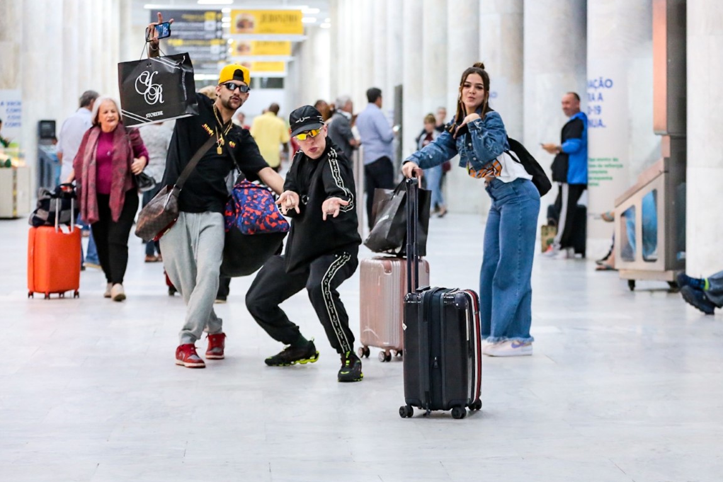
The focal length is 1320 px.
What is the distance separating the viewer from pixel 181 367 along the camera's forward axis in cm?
738

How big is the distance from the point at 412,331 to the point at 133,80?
92.9 inches

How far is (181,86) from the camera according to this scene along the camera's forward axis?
7071 millimetres

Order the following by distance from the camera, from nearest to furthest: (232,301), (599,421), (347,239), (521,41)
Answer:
(599,421), (347,239), (232,301), (521,41)

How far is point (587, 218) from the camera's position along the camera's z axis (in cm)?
1471

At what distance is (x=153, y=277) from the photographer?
40.8 ft

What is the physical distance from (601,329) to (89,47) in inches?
1291

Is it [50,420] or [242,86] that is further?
[242,86]

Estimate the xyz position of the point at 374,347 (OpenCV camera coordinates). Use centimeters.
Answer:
(8, 65, 807)

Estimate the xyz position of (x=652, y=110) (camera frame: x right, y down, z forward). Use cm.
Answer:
(316, -142, 1430)

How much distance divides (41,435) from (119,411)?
58cm

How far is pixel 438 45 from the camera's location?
26907mm

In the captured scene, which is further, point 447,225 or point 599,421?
point 447,225

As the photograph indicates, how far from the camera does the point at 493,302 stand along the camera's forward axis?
790cm

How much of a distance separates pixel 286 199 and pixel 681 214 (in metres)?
5.56

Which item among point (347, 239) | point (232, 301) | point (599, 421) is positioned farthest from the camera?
point (232, 301)

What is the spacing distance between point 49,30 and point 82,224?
22619mm

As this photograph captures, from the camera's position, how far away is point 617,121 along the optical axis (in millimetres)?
14300

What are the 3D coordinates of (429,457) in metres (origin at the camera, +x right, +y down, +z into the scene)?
(0.26, 0.84, 5.13)

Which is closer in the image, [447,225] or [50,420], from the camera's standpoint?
[50,420]

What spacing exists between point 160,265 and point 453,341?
322 inches

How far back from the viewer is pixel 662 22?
11.2 meters

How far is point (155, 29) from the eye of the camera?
7238mm
